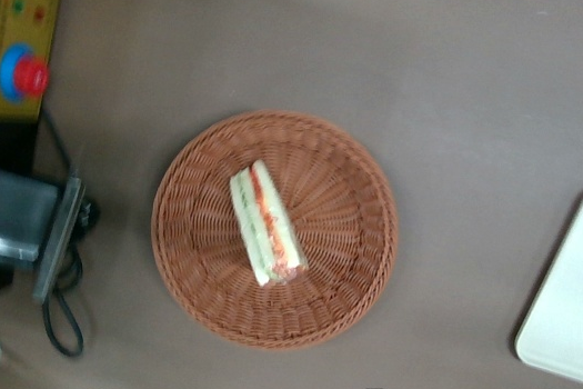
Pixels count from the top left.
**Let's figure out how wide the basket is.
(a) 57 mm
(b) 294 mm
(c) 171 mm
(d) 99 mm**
(b)

